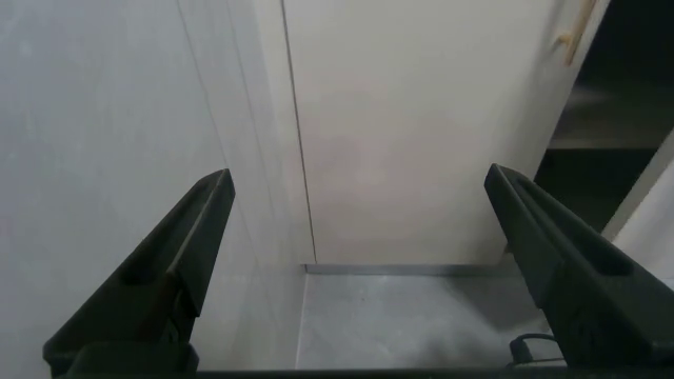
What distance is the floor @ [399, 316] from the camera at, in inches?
29.1 inches

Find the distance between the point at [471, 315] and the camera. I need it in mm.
741 millimetres

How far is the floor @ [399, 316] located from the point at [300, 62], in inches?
21.7 inches

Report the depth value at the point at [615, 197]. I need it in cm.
60.1 centimetres

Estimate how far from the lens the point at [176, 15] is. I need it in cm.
22.7 centimetres

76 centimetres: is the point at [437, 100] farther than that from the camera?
no

